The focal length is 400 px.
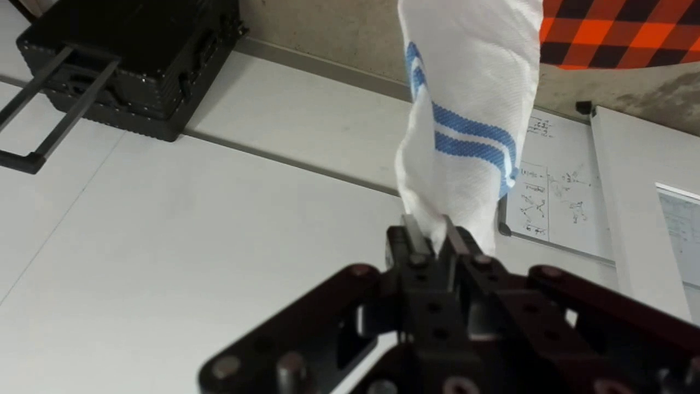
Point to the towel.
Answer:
(473, 77)

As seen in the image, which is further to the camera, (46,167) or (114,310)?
(46,167)

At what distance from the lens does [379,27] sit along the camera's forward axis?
1584mm

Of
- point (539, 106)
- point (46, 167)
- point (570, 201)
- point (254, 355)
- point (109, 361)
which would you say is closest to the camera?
point (254, 355)

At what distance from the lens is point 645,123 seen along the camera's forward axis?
5.199 ft

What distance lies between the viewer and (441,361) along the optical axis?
7.9 centimetres

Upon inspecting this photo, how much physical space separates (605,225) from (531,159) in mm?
343

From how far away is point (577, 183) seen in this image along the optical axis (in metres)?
1.51

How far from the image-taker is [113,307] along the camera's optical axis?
1.11 metres

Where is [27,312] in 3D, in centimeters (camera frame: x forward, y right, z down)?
(107.7, -86.4, 30.9)

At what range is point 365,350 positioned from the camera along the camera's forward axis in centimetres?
12.3

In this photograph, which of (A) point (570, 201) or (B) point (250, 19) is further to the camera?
(B) point (250, 19)

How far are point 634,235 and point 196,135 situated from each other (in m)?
1.52

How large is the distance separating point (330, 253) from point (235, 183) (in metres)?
0.40

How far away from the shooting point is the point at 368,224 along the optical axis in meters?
1.34

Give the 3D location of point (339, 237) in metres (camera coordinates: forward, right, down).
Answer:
(1.297, -0.033, 0.130)

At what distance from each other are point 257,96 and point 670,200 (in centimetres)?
158.0

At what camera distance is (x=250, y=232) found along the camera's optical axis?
1268 millimetres
